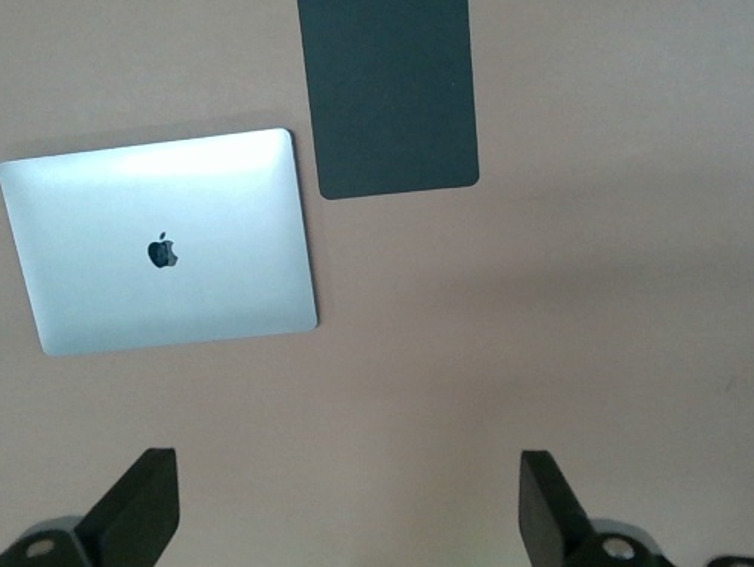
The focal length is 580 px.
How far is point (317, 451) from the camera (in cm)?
65.8
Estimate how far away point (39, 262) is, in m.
0.61
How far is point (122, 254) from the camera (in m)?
0.61
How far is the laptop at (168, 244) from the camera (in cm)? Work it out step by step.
Actual size ≈ 30.3 cm
Edges: (20, 263), (303, 228)
Size in the image = √((303 − 20)² + (263 − 228)²) = 285 px
Depth = focal length × actual size / size in the image = 580 × 30.3 / 285 = 61.7 cm
